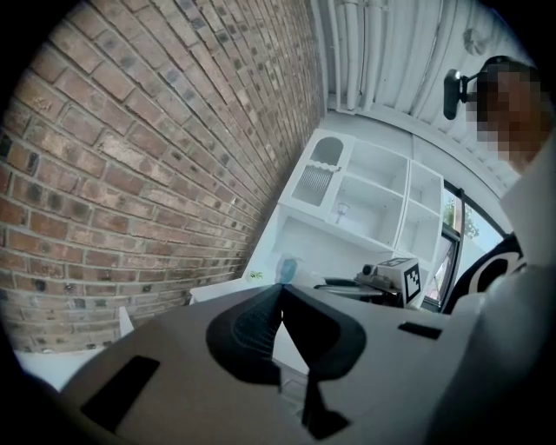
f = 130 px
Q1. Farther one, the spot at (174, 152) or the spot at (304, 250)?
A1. spot at (304, 250)

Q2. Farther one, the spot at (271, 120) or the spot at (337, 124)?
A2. spot at (337, 124)

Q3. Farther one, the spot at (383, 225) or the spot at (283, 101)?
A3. spot at (383, 225)

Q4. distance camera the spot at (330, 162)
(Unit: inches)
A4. 30.7

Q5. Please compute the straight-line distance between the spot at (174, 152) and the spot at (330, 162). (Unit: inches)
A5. 32.4

